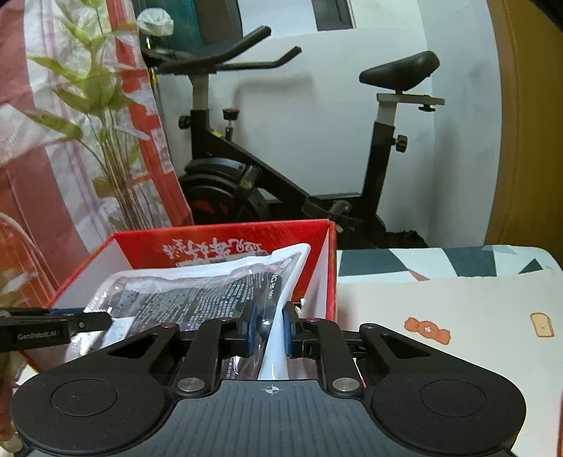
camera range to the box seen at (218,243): 30 centimetres
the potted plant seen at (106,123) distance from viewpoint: 52 centimetres
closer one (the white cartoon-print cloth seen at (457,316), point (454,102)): the white cartoon-print cloth seen at (457,316)
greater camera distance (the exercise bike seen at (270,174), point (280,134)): point (280,134)
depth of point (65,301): 25 centimetres
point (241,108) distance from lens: 100 centimetres
